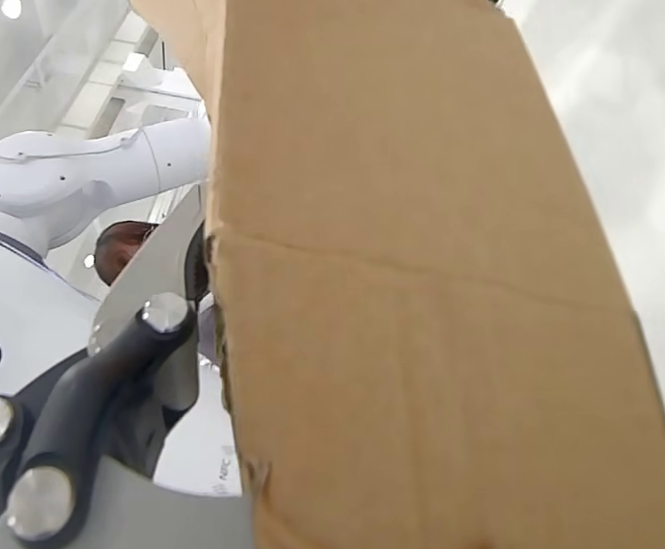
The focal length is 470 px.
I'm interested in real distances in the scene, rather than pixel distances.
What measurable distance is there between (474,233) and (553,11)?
0.45 metres

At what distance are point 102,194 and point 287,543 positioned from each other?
52.7cm

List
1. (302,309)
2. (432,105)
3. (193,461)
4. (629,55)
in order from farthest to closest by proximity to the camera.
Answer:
(193,461), (629,55), (432,105), (302,309)

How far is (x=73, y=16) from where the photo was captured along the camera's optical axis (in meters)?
4.51

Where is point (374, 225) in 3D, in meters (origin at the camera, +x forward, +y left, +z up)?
(0.076, -0.006, 0.008)

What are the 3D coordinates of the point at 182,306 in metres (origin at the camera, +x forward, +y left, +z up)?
(0.085, 0.027, -0.006)

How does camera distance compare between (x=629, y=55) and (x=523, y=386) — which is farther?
(x=629, y=55)

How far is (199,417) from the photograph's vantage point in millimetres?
442

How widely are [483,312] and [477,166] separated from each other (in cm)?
2.7

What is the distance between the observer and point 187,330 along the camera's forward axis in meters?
0.08

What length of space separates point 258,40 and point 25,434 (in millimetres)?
75

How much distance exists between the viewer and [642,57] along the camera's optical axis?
1.065 feet

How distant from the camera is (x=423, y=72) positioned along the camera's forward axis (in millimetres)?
91

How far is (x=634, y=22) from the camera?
0.33 metres

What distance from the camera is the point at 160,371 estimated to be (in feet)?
0.26

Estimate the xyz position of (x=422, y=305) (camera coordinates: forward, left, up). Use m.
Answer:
(0.075, -0.013, -0.004)

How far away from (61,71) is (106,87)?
565mm

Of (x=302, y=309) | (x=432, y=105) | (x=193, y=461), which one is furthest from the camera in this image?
(x=193, y=461)

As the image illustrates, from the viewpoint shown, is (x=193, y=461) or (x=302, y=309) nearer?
(x=302, y=309)

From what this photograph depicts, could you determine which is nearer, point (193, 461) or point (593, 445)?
point (593, 445)

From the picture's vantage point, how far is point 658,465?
0.269 ft

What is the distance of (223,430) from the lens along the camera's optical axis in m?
0.44
